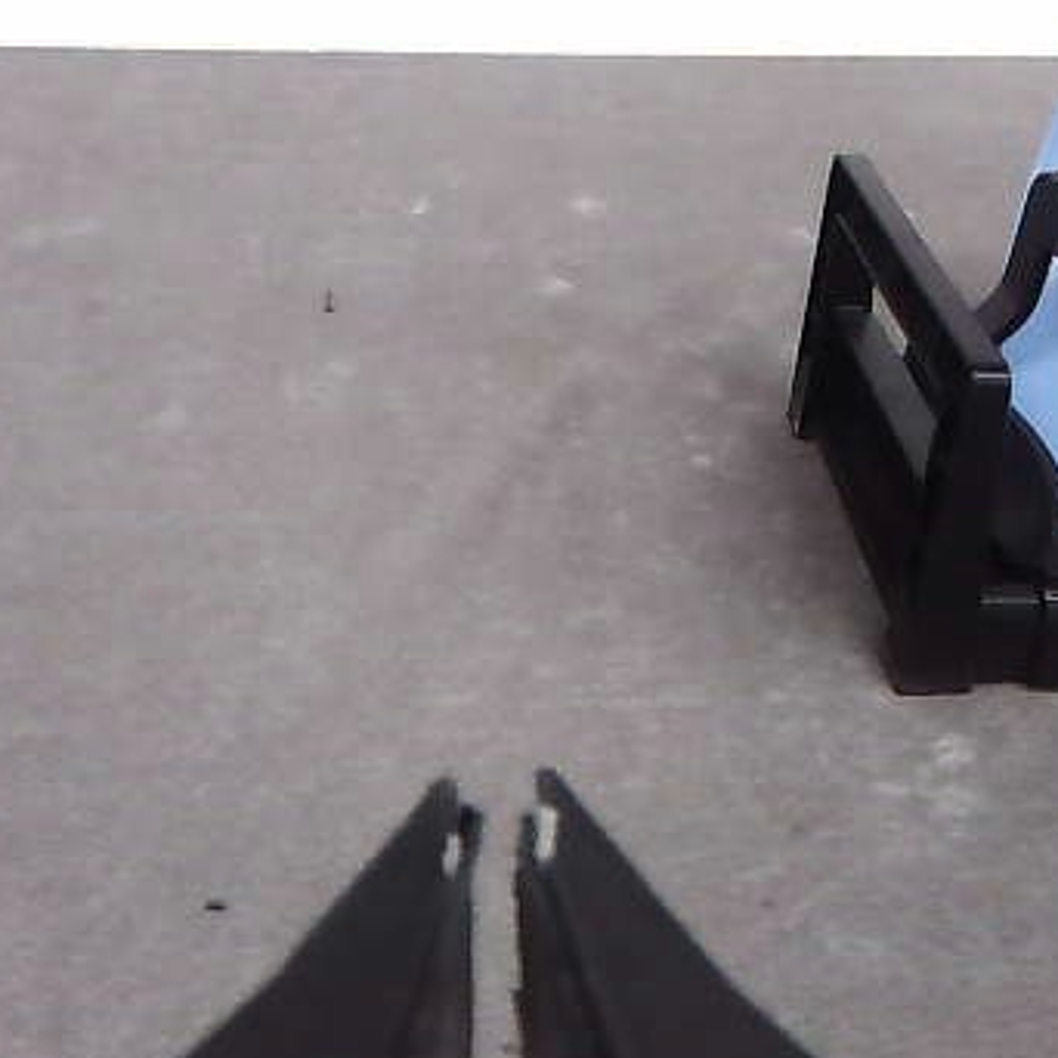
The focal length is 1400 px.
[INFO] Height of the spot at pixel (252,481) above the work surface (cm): 0.0
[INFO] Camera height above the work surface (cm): 20.6
